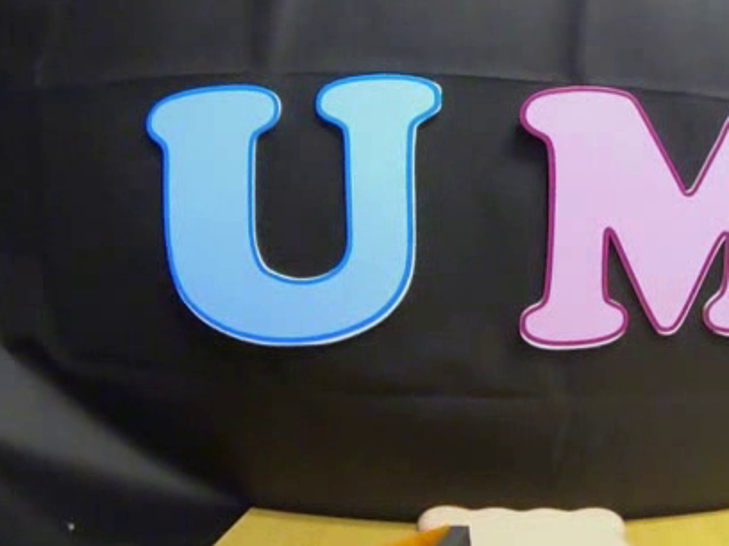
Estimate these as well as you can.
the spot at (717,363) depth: 0.571m
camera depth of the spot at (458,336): 0.619m
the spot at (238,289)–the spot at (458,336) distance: 0.252m
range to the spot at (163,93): 0.633m
